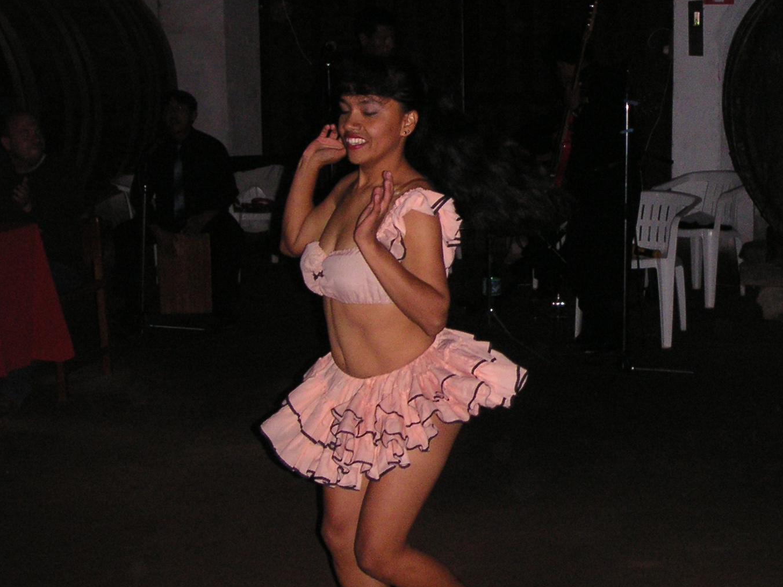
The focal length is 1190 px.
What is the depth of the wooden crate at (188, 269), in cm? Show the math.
Edges: (183, 234), (183, 314)
True size ≈ 35.8 cm
Size in the image = 314 - 234 = 80 px
Depth = focal length * true size / size in the image = 1190 * 35.8 / 80 = 532.5 cm
